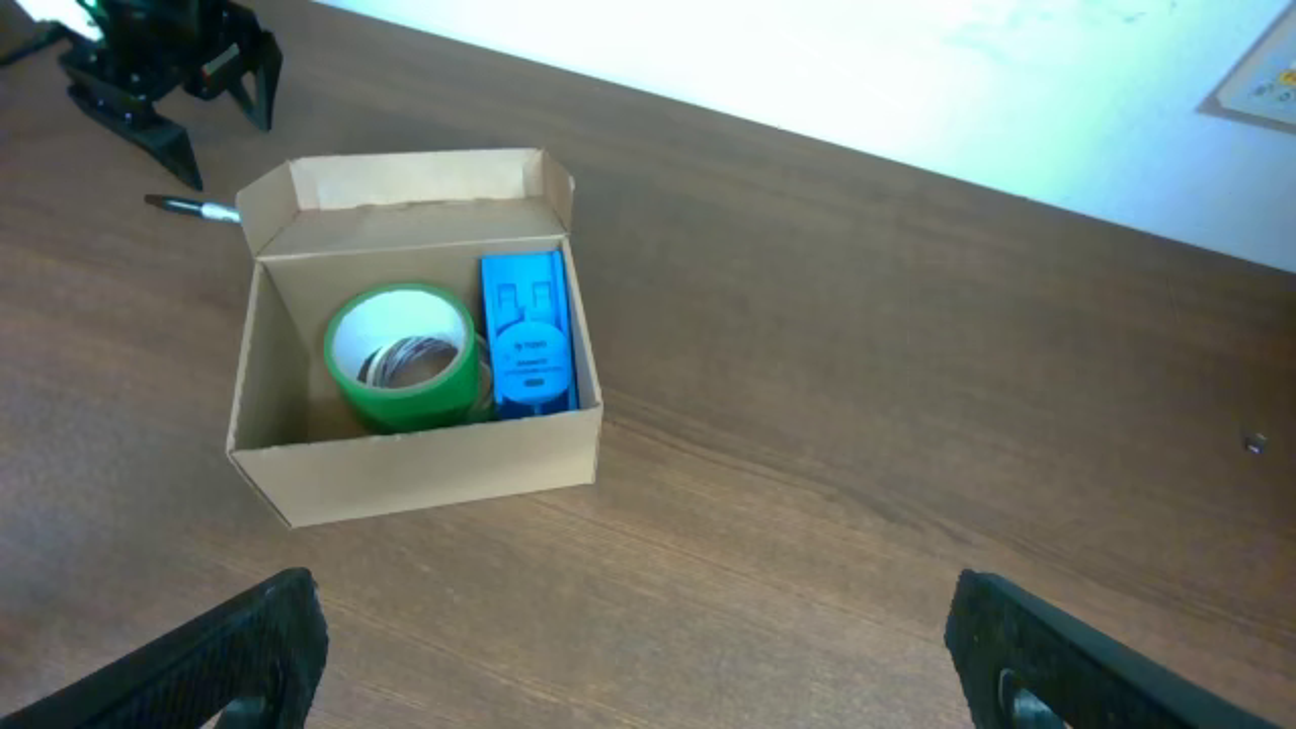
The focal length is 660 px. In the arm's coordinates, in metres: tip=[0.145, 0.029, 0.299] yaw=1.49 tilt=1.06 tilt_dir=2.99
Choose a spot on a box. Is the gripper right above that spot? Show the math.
Box: pixel (361, 223)
Spot straight below the gripper: below the image
Error right in the image: about -0.165 m
Error up in the image: about 0.308 m
Image right, in the arm's axes = (cos(yaw), sin(yaw)) = (cos(1.49), sin(1.49)) = (0.081, 0.997)
Image up, in the arm's axes = (-sin(yaw), cos(yaw)) = (-0.997, 0.081)
Move = error right * image right + error up * image up = -0.165 * (0.081, 0.997) + 0.308 * (-0.997, 0.081) = (-0.320, -0.140) m
New position = tip + move = (0.145, 0.029) + (-0.320, -0.140) = (-0.175, -0.111) m
Distance to move = sqrt((-0.320)^2 + (-0.140)^2) = 0.349 m
Lined up (within 0.02 m)? 0.349 >= 0.02, so no
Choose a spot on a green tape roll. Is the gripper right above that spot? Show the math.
Green tape roll: pixel (401, 320)
Spot straight below the gripper: below the image
Error right in the image: about -0.135 m
Error up in the image: about 0.259 m
Image right, in the arm's axes = (cos(yaw), sin(yaw)) = (cos(1.49), sin(1.49)) = (0.081, 0.997)
Image up, in the arm's axes = (-sin(yaw), cos(yaw)) = (-0.997, 0.081)
Move = error right * image right + error up * image up = -0.135 * (0.081, 0.997) + 0.259 * (-0.997, 0.081) = (-0.269, -0.114) m
New position = tip + move = (0.145, 0.029) + (-0.269, -0.114) = (-0.124, -0.085) m
Distance to move = sqrt((-0.269)^2 + (-0.114)^2) = 0.292 m
Lined up (within 0.02 m)? 0.292 >= 0.02, so no
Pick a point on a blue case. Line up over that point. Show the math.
Blue case: pixel (523, 276)
Spot straight below the gripper: below the image
Error right in the image: about -0.053 m
Error up in the image: about 0.274 m
Image right, in the arm's axes = (cos(yaw), sin(yaw)) = (cos(1.49), sin(1.49)) = (0.081, 0.997)
Image up, in the arm's axes = (-sin(yaw), cos(yaw)) = (-0.997, 0.081)
Move = error right * image right + error up * image up = -0.053 * (0.081, 0.997) + 0.274 * (-0.997, 0.081) = (-0.277, -0.031) m
New position = tip + move = (0.145, 0.029) + (-0.277, -0.031) = (-0.132, -0.002) m
Distance to move = sqrt((-0.277)^2 + (-0.031)^2) = 0.279 m
Already lined up (within 0.02 m)? 0.279 >= 0.02, so no
